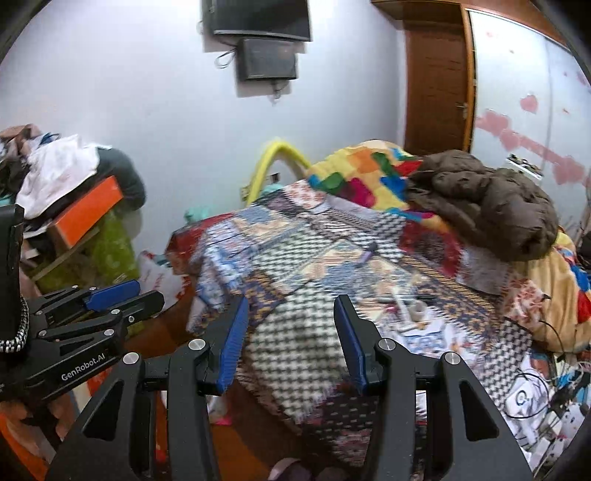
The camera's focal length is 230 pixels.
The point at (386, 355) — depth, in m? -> 0.070 m
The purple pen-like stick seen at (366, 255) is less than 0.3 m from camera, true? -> no
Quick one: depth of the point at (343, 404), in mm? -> 321 mm
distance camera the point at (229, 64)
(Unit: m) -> 0.976 m
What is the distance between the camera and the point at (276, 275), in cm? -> 52.9 cm
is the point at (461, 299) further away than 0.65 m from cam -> no
